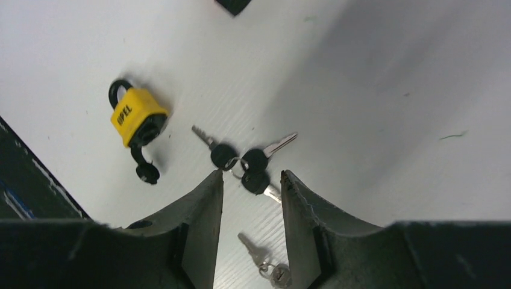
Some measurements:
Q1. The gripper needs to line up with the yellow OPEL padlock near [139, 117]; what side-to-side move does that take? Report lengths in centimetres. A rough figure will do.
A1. Best guess: 10cm left.

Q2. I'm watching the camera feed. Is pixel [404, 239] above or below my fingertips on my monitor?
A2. In the picture, pixel [404, 239] is below the fingertips.

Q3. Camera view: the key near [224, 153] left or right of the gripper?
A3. Confirmed: left.

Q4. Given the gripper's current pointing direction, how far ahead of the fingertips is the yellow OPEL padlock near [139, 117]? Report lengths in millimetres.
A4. About 80mm.

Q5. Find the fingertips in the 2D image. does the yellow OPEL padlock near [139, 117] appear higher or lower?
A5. In the 2D image, the yellow OPEL padlock near [139, 117] appears higher than the fingertips.

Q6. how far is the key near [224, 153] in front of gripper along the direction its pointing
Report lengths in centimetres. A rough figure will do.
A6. 6cm in the pointing direction.

